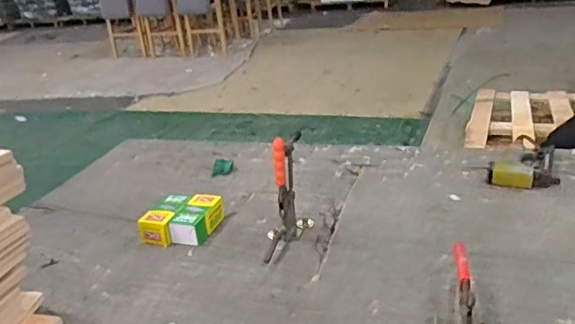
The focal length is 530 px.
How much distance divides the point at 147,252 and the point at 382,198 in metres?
0.506

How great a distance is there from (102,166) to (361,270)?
85.3cm

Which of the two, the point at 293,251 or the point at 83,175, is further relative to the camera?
the point at 83,175

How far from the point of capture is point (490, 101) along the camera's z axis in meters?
2.779

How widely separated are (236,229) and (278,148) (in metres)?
0.229

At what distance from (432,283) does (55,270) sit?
2.310 feet

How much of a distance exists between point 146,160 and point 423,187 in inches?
29.13

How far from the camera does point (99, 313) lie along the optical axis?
89.7 centimetres

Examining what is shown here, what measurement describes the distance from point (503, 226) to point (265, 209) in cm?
48.6

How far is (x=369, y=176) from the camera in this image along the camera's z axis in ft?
4.147

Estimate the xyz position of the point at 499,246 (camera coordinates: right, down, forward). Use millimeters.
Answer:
(381, 151, 956)

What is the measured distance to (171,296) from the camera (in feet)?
3.062

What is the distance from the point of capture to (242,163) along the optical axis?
140.3cm

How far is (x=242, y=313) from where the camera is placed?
0.867 meters

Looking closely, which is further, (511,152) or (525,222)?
(511,152)

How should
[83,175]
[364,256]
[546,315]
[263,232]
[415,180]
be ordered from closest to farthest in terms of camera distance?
1. [546,315]
2. [364,256]
3. [263,232]
4. [415,180]
5. [83,175]

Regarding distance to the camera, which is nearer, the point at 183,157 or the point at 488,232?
the point at 488,232

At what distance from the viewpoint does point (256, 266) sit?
3.217 ft

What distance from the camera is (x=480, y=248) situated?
0.959 metres

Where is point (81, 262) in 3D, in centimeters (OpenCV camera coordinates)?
(-40.7, 19.9, 105.5)

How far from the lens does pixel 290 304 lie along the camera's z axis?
87.0 centimetres

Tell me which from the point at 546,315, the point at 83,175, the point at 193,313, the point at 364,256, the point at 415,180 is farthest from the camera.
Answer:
the point at 83,175

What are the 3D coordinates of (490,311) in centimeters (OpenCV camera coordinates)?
(30.9, 22.7, 81.1)
